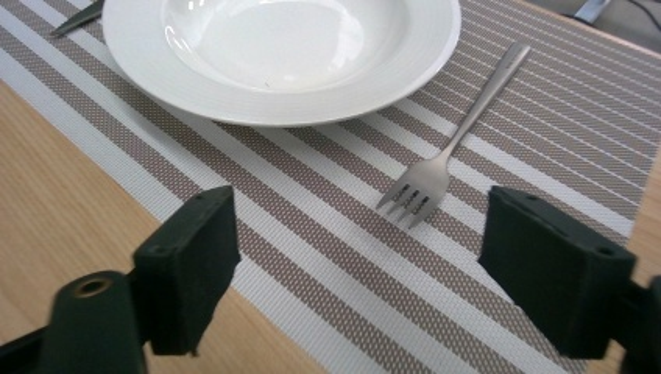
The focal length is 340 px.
1. In the actual world, the fork at (x=459, y=136) is how far from pixel (x=463, y=131)?
0.5cm
2. The fork at (x=459, y=136) — depth?
19.3cm
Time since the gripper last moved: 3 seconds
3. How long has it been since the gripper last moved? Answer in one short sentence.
The gripper last moved 3 seconds ago.
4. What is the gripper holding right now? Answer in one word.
Nothing
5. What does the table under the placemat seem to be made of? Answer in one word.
Wood
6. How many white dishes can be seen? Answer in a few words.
One white dish
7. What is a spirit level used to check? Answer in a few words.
Whether a surface is level
